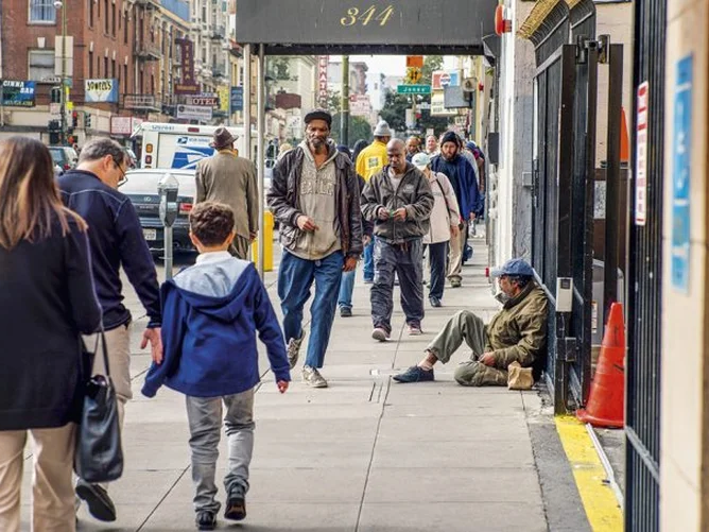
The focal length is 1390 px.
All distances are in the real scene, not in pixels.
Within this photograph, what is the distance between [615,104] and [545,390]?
235cm

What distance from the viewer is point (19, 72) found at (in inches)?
2697

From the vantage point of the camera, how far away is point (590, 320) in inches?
324

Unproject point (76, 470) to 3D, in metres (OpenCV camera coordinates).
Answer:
(-1.04, 0.77, 5.20)

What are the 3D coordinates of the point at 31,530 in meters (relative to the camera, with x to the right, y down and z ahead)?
(-1.35, 1.10, 5.77)

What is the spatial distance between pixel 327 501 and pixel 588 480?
53.4 inches

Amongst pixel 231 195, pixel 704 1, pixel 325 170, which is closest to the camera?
pixel 704 1

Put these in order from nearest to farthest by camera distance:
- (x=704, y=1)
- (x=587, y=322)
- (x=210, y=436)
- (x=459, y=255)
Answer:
(x=704, y=1)
(x=210, y=436)
(x=587, y=322)
(x=459, y=255)

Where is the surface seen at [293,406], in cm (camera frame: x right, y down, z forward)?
(-41, 95, 942)

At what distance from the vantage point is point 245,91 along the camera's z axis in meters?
15.9

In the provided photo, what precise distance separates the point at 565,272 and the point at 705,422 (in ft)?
16.7

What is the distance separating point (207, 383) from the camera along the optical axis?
6.25 metres

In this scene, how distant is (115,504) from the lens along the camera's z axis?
21.9ft

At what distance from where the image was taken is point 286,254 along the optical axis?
34.4ft

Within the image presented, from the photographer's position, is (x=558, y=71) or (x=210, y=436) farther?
(x=558, y=71)

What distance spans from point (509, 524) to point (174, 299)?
1820 mm

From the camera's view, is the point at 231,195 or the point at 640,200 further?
the point at 231,195

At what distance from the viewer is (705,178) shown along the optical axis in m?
3.22

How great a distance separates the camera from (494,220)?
61.1ft

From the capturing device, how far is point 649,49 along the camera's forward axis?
4762 mm

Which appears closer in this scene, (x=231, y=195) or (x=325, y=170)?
(x=325, y=170)

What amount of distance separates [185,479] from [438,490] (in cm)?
134

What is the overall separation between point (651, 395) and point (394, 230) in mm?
8230
